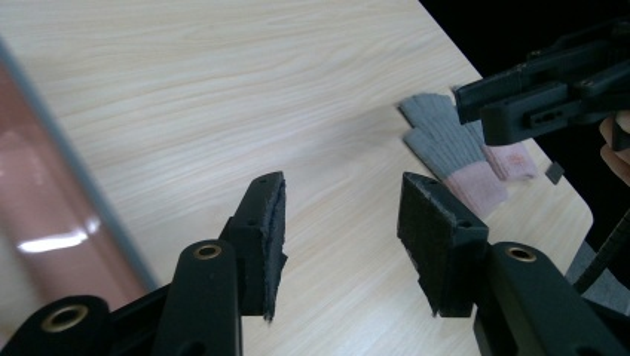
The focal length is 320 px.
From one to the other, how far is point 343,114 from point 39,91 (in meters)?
0.254

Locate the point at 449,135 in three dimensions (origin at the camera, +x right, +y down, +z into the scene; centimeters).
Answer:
(15.9, -5.0, 38.1)

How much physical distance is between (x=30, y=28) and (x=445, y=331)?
41.2 cm

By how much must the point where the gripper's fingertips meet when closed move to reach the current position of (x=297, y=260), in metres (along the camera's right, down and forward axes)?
(-0.023, 0.057, 0.138)

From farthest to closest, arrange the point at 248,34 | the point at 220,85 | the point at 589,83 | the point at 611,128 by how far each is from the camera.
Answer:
the point at 248,34 → the point at 220,85 → the point at 611,128 → the point at 589,83

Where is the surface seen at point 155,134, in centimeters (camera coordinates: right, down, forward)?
(-12.4, -3.4, 24.9)

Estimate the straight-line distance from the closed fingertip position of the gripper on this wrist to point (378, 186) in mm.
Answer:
210

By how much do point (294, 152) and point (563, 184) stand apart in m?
0.414

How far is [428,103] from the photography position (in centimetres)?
39.6

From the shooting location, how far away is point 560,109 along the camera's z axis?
0.524 feet

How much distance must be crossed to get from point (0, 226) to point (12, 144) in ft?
0.178

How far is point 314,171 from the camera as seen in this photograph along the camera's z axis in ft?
0.967

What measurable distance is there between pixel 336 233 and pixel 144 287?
147 mm

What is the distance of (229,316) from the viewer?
0.051 m

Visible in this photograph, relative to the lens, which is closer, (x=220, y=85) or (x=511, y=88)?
(x=511, y=88)

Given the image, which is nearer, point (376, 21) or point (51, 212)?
point (51, 212)

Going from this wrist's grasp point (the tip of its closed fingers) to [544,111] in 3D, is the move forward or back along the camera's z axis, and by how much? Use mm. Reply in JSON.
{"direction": "forward", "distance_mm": 46}

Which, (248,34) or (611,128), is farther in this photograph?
(248,34)

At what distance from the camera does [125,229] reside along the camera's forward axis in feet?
0.695

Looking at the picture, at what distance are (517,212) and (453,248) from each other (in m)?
0.386

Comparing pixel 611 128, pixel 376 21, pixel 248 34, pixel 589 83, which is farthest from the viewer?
pixel 376 21

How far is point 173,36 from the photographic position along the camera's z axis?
11.66 inches

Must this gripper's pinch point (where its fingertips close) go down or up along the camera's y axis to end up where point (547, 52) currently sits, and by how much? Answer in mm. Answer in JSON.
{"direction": "up", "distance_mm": 88}

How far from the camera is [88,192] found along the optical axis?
21.2 cm

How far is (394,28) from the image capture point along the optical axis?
0.458 meters

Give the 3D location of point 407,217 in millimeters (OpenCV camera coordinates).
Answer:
(27, 12, 95)

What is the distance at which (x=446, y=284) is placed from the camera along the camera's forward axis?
0.074m
